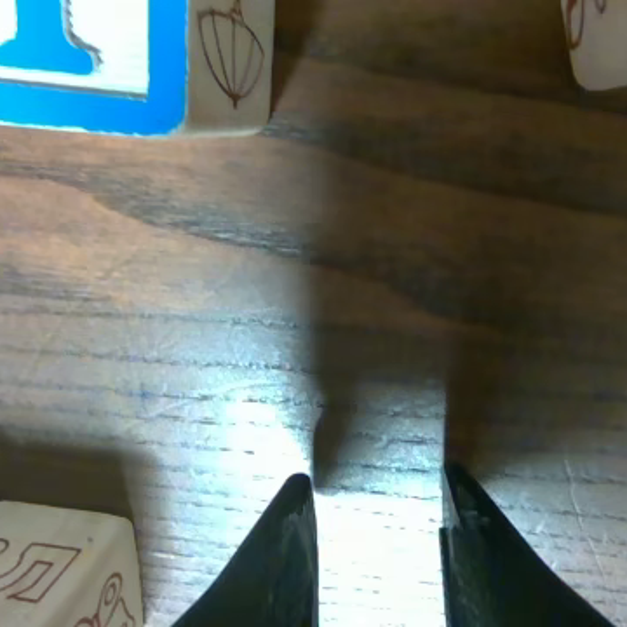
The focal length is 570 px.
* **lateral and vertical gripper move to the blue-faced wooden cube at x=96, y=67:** 3 centimeters left, then 7 centimeters up.
